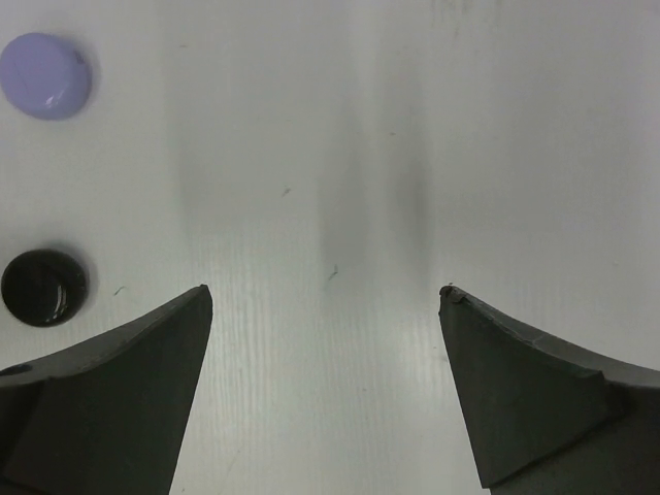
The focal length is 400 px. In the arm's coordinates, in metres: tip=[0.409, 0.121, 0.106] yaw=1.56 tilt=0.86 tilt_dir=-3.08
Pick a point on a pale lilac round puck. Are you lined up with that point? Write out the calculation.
Pale lilac round puck: at (44, 74)
Spot straight below the gripper: (339, 271)
Gap right in the image ≈ -0.168 m
Gap up in the image ≈ 0.114 m
Image right, in the arm's axes = (cos(yaw), sin(yaw)) = (cos(1.56), sin(1.56)) = (0.011, 1.000)
Image up, in the arm's axes = (-sin(yaw), cos(yaw)) = (-1.000, 0.011)
Move = gap right × image right + gap up × image up = -0.168 × (0.011, 1.000) + 0.114 × (-1.000, 0.011) = (-0.116, -0.167) m
New position = tip + move = (0.409, 0.121) + (-0.116, -0.167) = (0.293, -0.046) m
Length of the move = √((-0.116)² + (-0.167)²) = 0.203 m
Lined up (within 0.02 m)? 0.203 ≥ 0.02, so no
